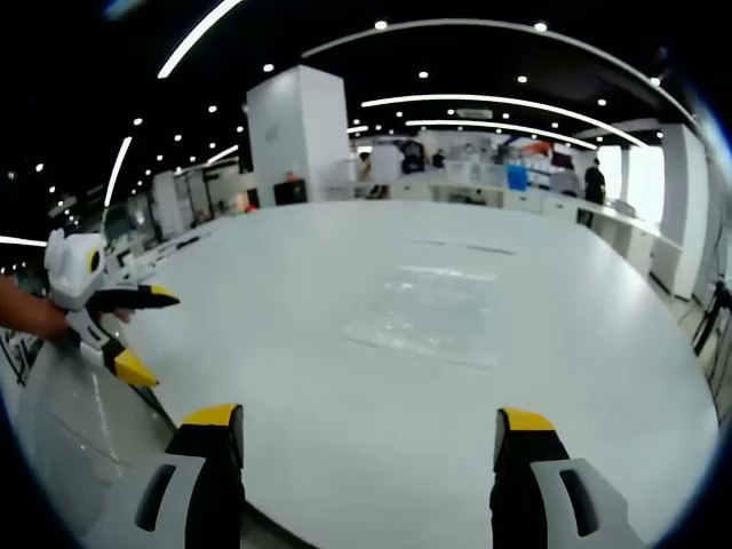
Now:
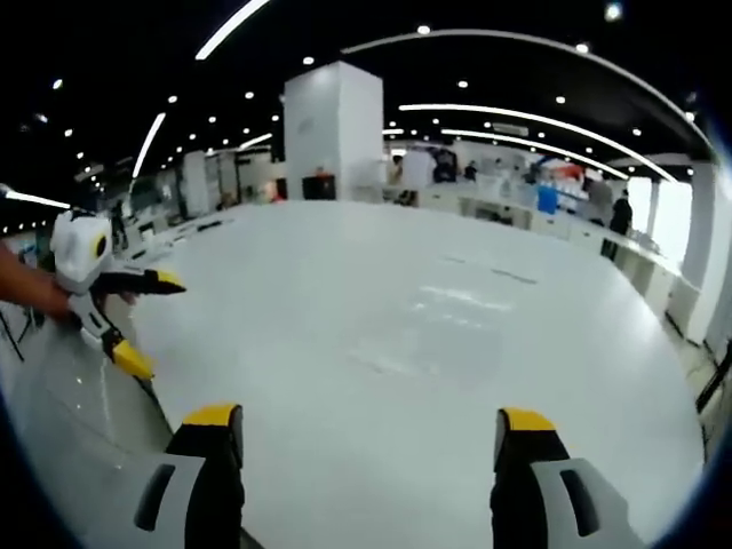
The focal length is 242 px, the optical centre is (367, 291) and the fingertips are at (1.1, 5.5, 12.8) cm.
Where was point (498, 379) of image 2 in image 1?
[490, 348]
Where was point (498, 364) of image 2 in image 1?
[488, 334]
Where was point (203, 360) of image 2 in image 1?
[202, 365]
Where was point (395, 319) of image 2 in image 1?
[381, 303]
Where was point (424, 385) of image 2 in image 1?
[419, 360]
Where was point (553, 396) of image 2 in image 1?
[547, 358]
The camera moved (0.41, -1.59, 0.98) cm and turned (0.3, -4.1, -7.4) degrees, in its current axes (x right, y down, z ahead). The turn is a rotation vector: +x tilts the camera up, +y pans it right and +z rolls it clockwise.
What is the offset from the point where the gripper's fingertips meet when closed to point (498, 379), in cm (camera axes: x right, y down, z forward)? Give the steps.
In image 1: (490, 348)
Lens distortion: too large to triangulate
Estimated depth ≈ 22.7 cm
Right of the camera ≈ 14.4 cm
Down from the camera ≈ 9.7 cm
From the fingertips = (right, down, depth) - fingertips = (14.4, 9.7, 22.7) - (1.1, 5.5, 12.8) = (13.3, 4.2, 9.9) cm
Would closing now pinch that exact spot? no
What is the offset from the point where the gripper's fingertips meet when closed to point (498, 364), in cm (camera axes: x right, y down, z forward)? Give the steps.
In image 1: (488, 334)
Lens distortion: too large to triangulate
Estimated depth ≈ 24.6 cm
Right of the camera ≈ 15.4 cm
Down from the camera ≈ 8.6 cm
From the fingertips = (right, down, depth) - fingertips = (15.4, 8.6, 24.6) - (1.1, 5.5, 12.8) = (14.3, 3.1, 11.8) cm
Would closing now pinch that exact spot? no
